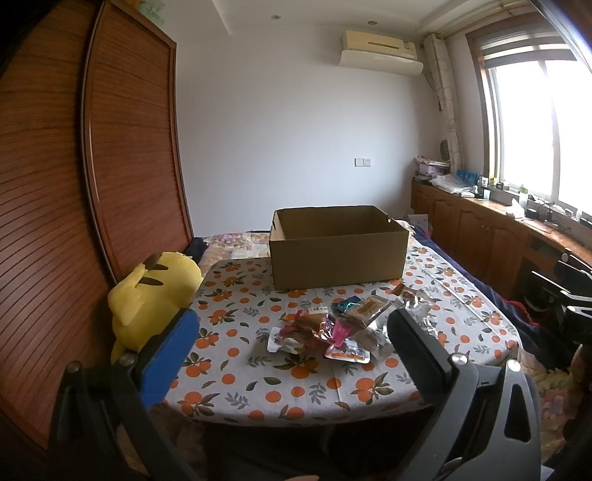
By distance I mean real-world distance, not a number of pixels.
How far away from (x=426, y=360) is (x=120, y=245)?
89.5 cm

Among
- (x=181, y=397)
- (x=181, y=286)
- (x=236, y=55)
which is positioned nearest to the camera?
(x=181, y=397)

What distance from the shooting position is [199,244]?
1249 millimetres

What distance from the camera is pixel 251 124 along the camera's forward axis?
192.4 centimetres

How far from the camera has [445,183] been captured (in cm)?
166.2

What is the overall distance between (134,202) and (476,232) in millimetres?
2091

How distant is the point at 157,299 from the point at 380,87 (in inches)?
98.81

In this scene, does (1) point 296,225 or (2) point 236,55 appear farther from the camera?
(2) point 236,55

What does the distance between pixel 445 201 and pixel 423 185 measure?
39.3 cm

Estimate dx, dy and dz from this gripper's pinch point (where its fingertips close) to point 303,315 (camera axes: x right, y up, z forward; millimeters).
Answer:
(17, -87, 258)

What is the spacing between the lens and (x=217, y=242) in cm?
135.8

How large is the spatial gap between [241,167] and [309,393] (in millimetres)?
2129

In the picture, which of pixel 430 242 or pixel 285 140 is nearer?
pixel 430 242

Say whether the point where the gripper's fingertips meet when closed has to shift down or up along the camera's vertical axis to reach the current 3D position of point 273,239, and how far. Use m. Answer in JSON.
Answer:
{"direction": "up", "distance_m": 0.048}

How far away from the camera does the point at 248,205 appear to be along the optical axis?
2236 millimetres

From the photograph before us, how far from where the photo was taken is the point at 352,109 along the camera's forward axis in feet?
6.21

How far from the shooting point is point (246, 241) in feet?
4.64

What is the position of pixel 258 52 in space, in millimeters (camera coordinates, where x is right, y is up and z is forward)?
(-350, 1897, 1610)

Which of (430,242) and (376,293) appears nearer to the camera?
(376,293)

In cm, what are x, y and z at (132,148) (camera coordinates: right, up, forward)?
(-66.7, 40.1, 69.9)

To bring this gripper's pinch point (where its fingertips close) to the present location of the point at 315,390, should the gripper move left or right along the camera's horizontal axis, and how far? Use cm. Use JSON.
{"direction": "right", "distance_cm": 2.9}

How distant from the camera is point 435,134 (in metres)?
1.97

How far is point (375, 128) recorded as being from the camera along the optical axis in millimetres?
1973

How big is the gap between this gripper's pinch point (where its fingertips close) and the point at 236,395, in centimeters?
23.0

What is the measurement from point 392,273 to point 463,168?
2030 millimetres

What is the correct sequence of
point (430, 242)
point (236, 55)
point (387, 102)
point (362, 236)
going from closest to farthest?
point (362, 236) < point (430, 242) < point (236, 55) < point (387, 102)

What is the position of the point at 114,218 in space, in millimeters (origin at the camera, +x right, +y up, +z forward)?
(-638, 98, 619)
